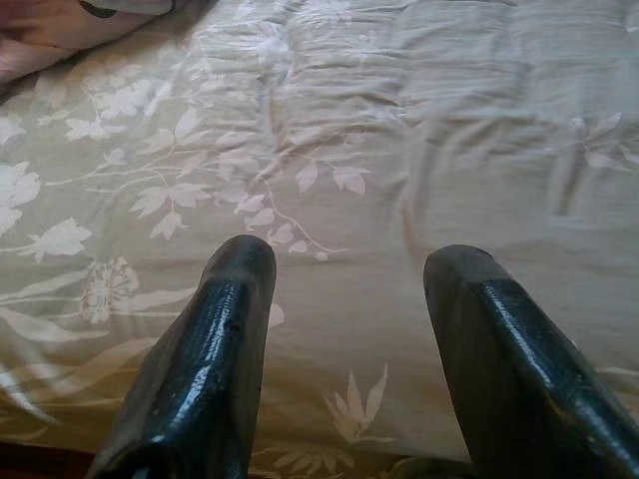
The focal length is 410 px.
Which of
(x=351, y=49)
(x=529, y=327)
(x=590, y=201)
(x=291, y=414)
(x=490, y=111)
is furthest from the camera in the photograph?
(x=351, y=49)

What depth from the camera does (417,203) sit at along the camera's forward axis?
14.61 inches

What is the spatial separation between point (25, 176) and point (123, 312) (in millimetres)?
207

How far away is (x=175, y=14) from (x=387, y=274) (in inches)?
19.41

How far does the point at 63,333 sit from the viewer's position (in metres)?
0.336

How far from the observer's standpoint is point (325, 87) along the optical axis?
0.468 meters

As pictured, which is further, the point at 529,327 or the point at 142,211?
the point at 142,211

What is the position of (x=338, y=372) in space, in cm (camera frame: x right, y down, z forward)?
(1.6, 10.3, 30.6)

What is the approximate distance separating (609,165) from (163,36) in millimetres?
556

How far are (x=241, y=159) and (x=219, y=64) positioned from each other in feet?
0.555

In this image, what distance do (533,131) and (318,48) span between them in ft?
0.912

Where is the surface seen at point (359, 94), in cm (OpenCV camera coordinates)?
(4.8, -16.5, 45.7)

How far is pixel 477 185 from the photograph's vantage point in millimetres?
376

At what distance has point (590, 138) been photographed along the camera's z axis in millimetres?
392

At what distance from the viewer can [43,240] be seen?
1.235ft

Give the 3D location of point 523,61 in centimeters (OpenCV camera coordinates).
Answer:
(24.3, -20.9, 46.6)

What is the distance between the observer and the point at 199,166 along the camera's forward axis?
0.416m

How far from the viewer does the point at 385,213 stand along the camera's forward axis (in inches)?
14.50

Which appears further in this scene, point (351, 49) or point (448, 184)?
point (351, 49)

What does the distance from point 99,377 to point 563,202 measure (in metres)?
0.429

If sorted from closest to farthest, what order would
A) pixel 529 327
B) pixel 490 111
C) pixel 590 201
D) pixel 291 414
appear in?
1. pixel 529 327
2. pixel 291 414
3. pixel 590 201
4. pixel 490 111

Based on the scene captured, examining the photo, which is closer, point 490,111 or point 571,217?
point 571,217

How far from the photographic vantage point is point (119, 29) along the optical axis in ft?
1.735
